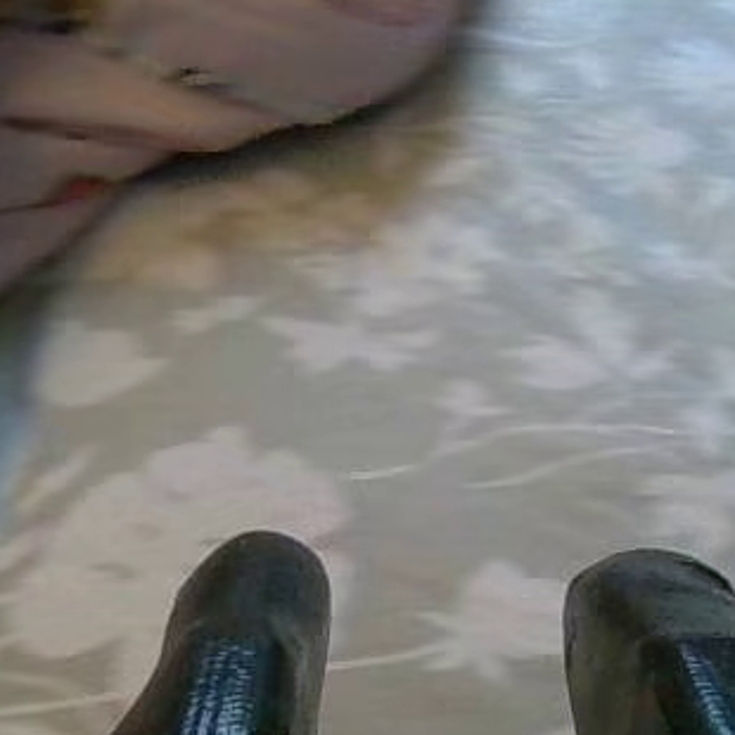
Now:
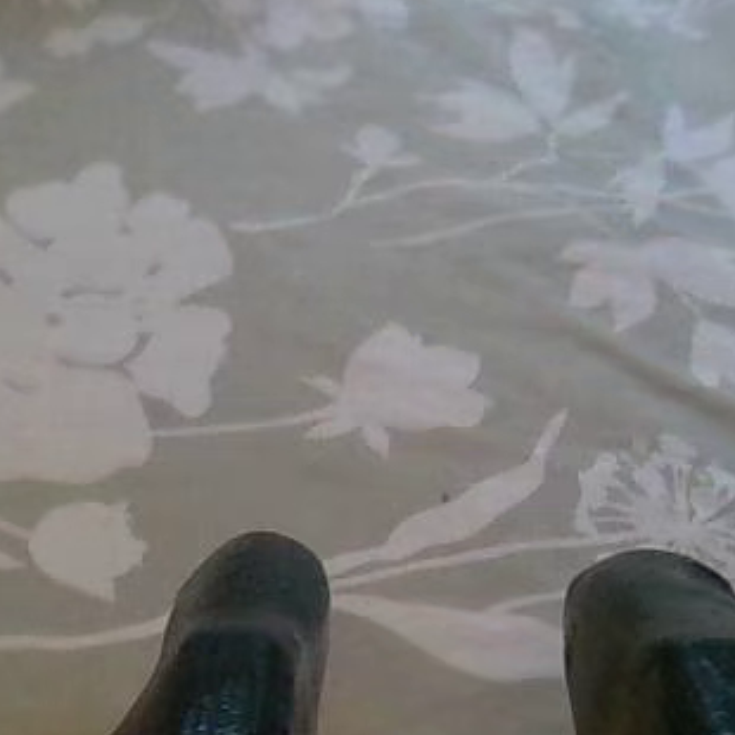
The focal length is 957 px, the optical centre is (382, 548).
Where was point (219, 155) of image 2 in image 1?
[329, 413]
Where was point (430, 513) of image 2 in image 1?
out of view
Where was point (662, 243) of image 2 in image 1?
[732, 473]
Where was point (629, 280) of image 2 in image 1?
[706, 509]
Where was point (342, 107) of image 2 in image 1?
[433, 366]
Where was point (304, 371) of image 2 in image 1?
[420, 607]
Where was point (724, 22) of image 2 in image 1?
out of view
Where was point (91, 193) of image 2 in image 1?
[220, 452]
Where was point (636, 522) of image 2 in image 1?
out of view
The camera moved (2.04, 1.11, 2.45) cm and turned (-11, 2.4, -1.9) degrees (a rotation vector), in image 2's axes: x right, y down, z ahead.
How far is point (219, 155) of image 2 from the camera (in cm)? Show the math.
Match in image 1: (329, 413)
Lens distortion: small
With the camera's turn undone = (329, 413) rotated by (11, -2.4, 1.9) degrees = (293, 215)
Parallax in x = 293 - 219 = 74 px
Pixels from centre = 293 - 382 = -89 px
Depth = (focal length · move right - pixels from centre · move ahead) / parallax = (957 · 2.04 - (-89) · 2.45) / 74 = (1952.28 - (-218.05)) / 74 = 2170.33 / 74 = 29.3 cm
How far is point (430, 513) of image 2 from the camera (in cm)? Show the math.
Match in image 1: out of view, so can't triangulate
Depth ≈ 23.8 cm
